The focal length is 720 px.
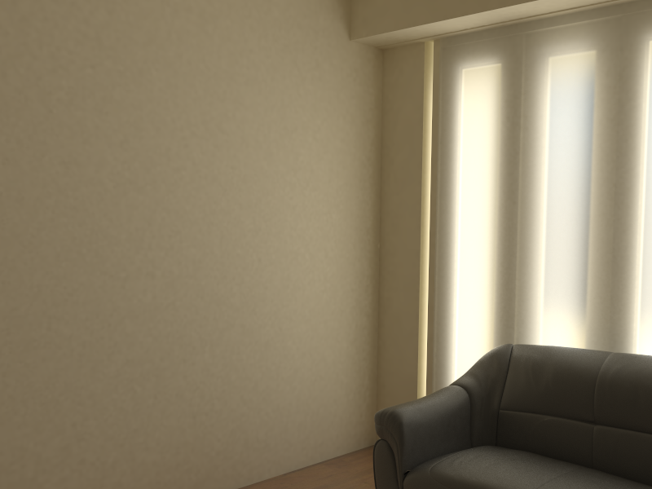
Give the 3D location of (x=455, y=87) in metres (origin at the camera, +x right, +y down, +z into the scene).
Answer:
(0.76, -0.92, 4.23)

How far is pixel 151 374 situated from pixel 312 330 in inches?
42.3

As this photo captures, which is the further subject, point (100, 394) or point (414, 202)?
point (414, 202)

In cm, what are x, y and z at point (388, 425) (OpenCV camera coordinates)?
(29, 83, 328)

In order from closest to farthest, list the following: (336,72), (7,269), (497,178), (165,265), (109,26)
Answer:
(7,269) → (109,26) → (165,265) → (497,178) → (336,72)

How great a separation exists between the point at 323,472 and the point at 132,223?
6.15 ft

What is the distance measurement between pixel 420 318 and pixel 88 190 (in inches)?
84.7

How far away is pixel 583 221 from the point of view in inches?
144

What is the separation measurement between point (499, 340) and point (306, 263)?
121 centimetres

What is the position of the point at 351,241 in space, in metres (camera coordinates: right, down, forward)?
(0.16, -0.02, 4.56)

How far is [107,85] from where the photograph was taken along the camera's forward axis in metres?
3.42

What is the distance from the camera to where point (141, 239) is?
3577 mm

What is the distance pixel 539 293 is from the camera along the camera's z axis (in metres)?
3.85

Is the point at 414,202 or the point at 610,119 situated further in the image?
the point at 414,202

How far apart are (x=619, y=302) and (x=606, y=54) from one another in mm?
1237

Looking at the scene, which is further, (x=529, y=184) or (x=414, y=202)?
(x=414, y=202)

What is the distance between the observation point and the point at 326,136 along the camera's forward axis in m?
4.37

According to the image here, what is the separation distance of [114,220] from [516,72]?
2.25 m

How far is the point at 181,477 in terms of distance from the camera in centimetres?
379

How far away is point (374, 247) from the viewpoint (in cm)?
470

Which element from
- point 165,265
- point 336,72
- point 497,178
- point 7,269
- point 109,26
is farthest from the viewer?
point 336,72

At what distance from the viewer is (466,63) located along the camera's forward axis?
13.7 feet

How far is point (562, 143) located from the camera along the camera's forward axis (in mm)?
3728
